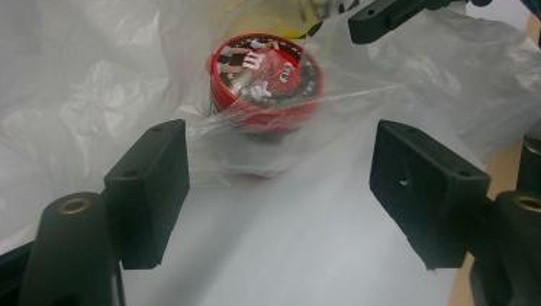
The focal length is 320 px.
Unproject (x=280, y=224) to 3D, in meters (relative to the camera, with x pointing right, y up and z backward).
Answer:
(0.007, -0.048, -0.212)

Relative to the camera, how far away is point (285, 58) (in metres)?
0.18

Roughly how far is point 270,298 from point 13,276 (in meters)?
0.15

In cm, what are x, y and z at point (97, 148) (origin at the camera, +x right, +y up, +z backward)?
(-11.9, 0.3, -21.3)

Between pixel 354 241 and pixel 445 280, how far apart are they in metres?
0.07

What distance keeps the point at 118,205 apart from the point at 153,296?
12.2 centimetres

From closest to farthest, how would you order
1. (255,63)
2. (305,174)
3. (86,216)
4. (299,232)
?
1. (86,216)
2. (255,63)
3. (299,232)
4. (305,174)

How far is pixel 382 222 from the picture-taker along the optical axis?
230mm

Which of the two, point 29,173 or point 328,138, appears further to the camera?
point 328,138

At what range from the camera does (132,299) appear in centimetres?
16.8

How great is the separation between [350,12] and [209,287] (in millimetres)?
207

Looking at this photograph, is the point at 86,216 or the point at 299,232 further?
the point at 299,232

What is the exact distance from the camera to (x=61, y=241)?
59 millimetres

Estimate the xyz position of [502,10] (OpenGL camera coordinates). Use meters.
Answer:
(0.317, 0.194, -0.438)

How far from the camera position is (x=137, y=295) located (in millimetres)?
170

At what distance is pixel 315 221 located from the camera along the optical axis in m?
0.22

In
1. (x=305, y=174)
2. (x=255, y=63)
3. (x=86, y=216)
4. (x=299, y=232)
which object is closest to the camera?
(x=86, y=216)

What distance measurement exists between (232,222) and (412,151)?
0.14m

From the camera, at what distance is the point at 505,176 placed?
287 millimetres

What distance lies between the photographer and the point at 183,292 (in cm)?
17.6

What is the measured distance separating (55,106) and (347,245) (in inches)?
9.00

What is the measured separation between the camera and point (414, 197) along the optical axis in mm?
88

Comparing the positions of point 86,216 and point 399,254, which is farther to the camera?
point 399,254
